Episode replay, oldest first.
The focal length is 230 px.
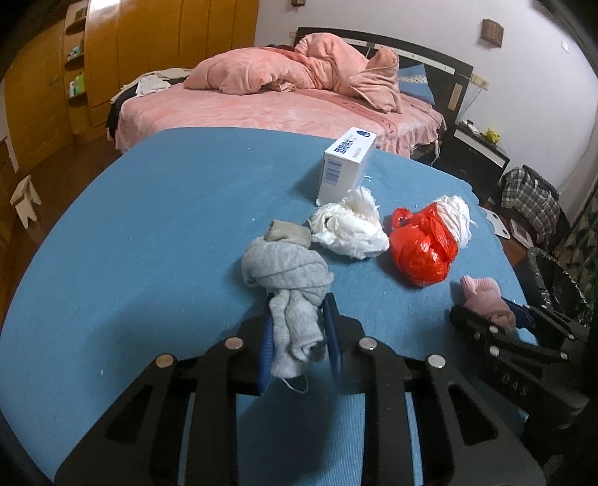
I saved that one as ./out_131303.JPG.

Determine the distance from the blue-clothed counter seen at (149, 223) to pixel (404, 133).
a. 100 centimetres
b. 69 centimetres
a.
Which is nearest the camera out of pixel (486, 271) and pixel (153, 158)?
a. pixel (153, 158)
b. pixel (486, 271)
b.
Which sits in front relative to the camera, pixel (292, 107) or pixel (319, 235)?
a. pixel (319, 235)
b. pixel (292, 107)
a.
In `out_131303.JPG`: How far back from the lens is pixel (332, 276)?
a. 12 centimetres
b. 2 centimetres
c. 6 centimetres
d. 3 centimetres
a.
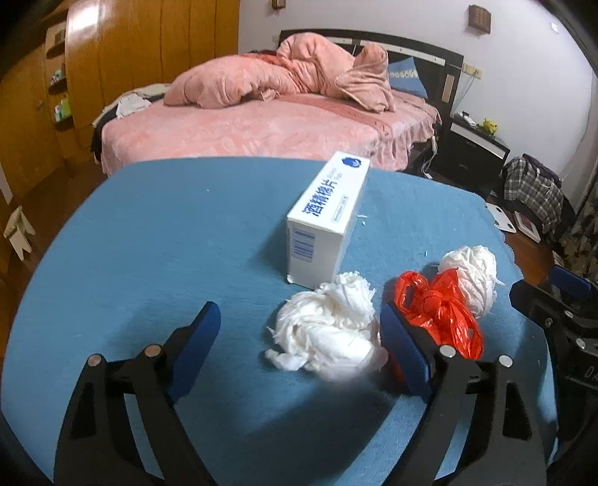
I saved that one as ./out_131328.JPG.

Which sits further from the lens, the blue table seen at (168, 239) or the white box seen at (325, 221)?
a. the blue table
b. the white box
a.
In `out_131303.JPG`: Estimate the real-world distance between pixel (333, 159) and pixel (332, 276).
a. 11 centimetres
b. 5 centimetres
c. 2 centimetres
a.
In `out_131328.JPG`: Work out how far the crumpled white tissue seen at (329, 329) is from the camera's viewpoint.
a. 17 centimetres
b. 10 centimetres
b.
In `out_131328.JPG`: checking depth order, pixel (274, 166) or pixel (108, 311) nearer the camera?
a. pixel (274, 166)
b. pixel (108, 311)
b.
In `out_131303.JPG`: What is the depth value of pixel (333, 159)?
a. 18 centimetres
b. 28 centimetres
a.
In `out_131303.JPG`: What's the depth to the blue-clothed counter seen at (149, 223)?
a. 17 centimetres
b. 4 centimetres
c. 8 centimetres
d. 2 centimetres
a.
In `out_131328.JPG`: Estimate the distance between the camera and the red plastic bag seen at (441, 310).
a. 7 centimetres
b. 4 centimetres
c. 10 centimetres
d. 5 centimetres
c.
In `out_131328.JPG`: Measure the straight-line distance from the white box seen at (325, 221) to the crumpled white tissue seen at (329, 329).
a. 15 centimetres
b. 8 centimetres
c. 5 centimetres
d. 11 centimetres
c.
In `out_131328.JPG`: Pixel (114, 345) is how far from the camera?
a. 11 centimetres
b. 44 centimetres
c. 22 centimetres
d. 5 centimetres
a.
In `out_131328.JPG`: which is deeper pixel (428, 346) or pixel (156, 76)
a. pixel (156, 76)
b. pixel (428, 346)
a.
